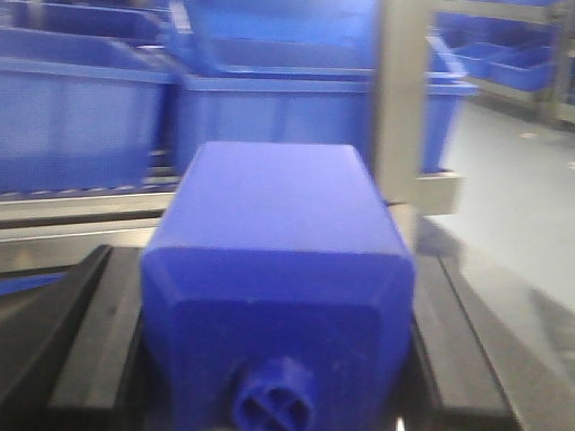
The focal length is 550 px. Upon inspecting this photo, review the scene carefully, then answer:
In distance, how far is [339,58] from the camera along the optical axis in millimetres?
971

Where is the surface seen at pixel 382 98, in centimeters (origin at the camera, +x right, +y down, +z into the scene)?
(12.5, -15.4, 72.2)

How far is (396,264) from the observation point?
8.3 cm

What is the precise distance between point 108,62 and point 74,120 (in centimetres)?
13.8

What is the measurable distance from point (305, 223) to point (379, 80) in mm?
661

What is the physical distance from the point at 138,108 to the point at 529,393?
69.1 cm

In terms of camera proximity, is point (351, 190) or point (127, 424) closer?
point (127, 424)

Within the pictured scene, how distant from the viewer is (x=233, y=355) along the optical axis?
0.084 meters

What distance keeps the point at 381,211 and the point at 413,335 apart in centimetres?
2.1

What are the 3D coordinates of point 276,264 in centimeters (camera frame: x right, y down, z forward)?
(-0.2, 0.7, 8.2)

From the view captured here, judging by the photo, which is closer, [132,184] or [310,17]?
[132,184]

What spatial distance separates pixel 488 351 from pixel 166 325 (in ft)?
0.159

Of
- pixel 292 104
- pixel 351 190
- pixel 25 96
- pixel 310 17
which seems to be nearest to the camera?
pixel 351 190

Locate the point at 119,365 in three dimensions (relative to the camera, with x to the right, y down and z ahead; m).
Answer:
(-0.025, 0.022, 0.082)

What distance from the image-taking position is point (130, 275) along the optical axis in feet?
0.326

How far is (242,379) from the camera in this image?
8.6 centimetres

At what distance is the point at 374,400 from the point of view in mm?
90

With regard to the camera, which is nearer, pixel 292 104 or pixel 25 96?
pixel 25 96

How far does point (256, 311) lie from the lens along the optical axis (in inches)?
3.20

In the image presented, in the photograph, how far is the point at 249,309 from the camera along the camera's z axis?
0.081 m

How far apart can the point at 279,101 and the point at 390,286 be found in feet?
2.283

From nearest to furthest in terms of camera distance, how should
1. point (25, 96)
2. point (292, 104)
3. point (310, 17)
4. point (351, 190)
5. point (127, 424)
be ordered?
point (127, 424) → point (351, 190) → point (25, 96) → point (292, 104) → point (310, 17)

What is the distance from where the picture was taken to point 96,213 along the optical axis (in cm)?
70.5
